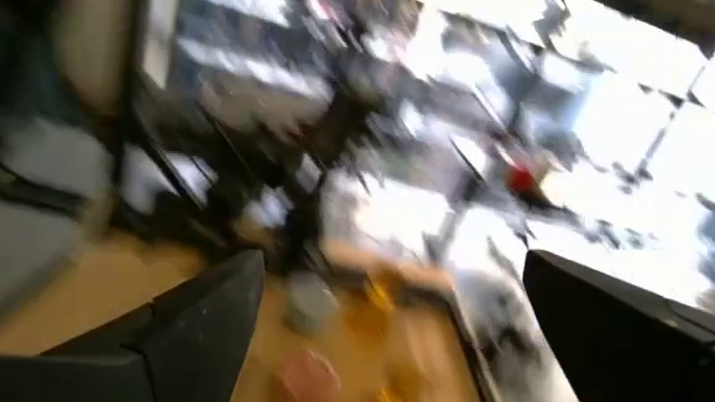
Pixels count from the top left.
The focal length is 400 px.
point (610, 57) z distance from camera ... 3.31 m.
camera-to-point (426, 71) distance ... 3.27 m.
point (196, 8) depth ... 2.73 m.
point (615, 261) depth from viewpoint ... 3.53 m.
point (702, 42) camera distance ... 3.26 m.
